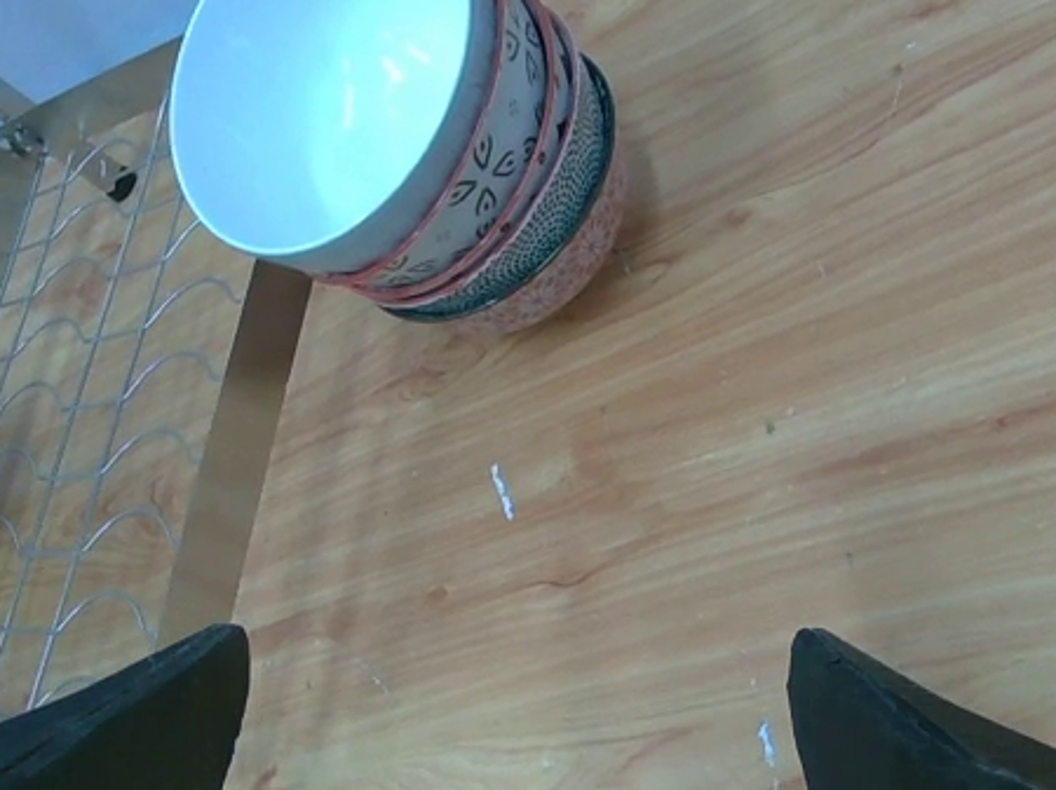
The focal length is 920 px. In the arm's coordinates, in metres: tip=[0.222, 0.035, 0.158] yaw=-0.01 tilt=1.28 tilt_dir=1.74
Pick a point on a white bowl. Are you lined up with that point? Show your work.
White bowl: at (329, 94)
Where the gripper would land, going straight down: (790, 758)
Error right in the picture ~ -0.114 m
Error up in the picture ~ 0.226 m
Picture right, in the arm's axes = (cos(yaw), sin(yaw)) = (cos(-0.01), sin(-0.01)) = (1.000, -0.010)
Picture up, in the arm's axes = (-sin(yaw), cos(yaw)) = (0.010, 1.000)
Move = error right * picture right + error up * picture up = -0.114 * (1.000, -0.010) + 0.226 * (0.010, 1.000) = (-0.112, 0.227) m
Target = tip + move = (0.222, 0.035) + (-0.112, 0.227) = (0.110, 0.262) m
Length of the move = sqrt((-0.112)**2 + 0.227**2) = 0.253 m
Lined up (within 0.02 m)? 0.253 >= 0.02, so no
